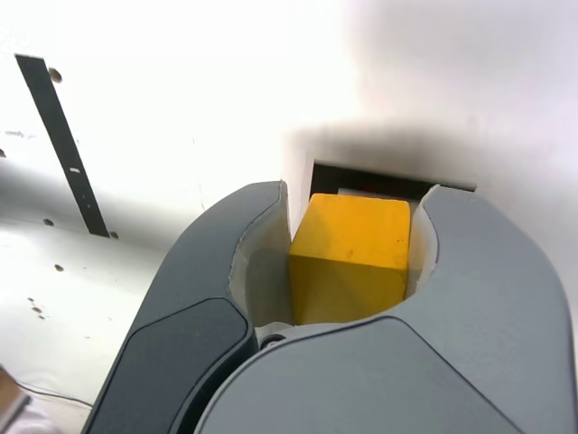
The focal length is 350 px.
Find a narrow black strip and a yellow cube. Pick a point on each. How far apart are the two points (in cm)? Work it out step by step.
Narrow black strip: at (32, 67), depth ≈ 21.7 cm
Yellow cube: at (348, 255), depth ≈ 11.5 cm
Difference across the image ≈ 20.7 cm
Depth difference = 21.7 − 11.5 = 10.2 cm
Straight-line distance = √(difference across the image² + depth difference²) = √(20.7² + 10.2²) = 23.1 cm
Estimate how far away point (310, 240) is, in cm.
12.3
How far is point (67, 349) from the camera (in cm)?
48.6
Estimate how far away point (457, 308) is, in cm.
6.3
